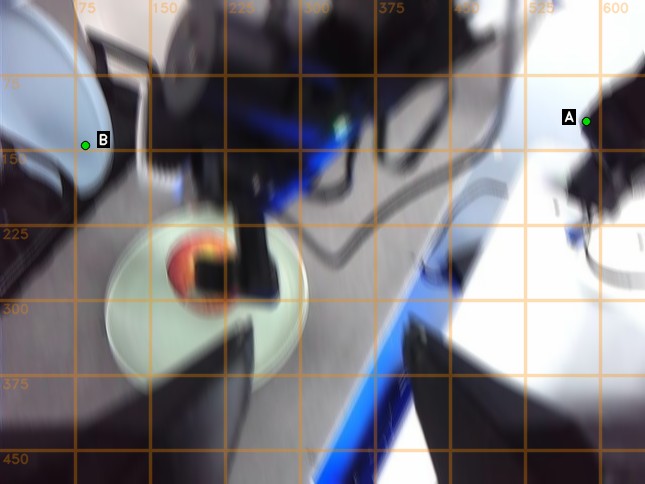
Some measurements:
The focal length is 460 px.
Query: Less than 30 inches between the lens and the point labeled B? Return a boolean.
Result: true
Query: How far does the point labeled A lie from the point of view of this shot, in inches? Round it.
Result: about 17 inches
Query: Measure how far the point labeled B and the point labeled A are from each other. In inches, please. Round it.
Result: about 20 inches
